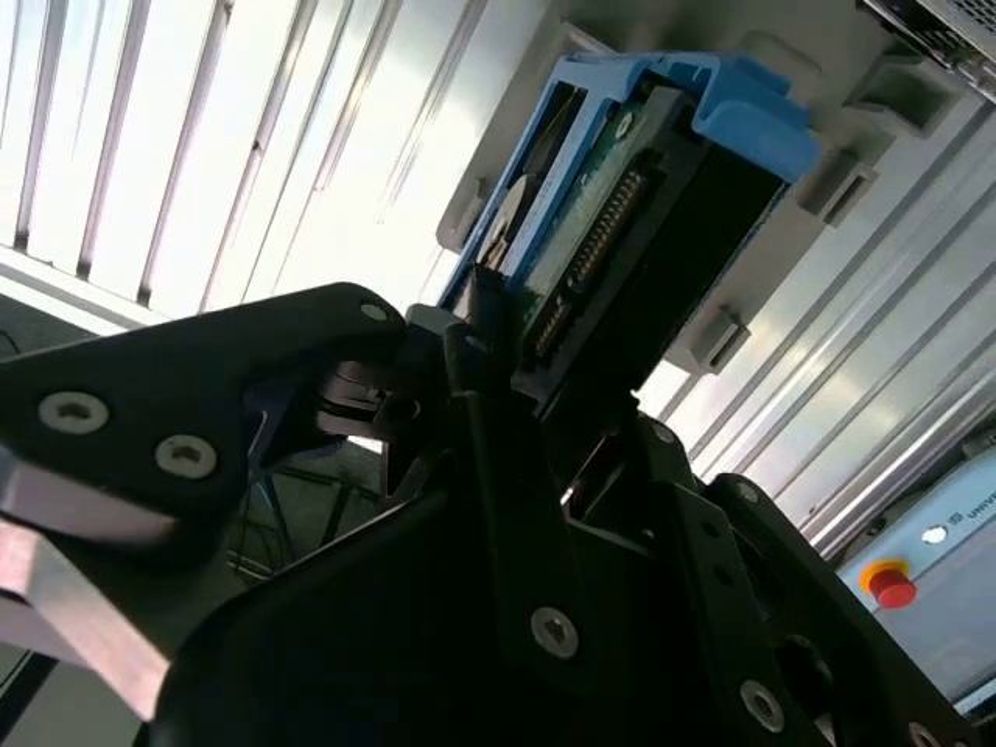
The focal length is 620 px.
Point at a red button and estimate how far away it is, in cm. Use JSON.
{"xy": [890, 587], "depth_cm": 44.8}
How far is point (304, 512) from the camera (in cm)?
152.7
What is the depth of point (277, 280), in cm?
40.7
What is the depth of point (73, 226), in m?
0.389
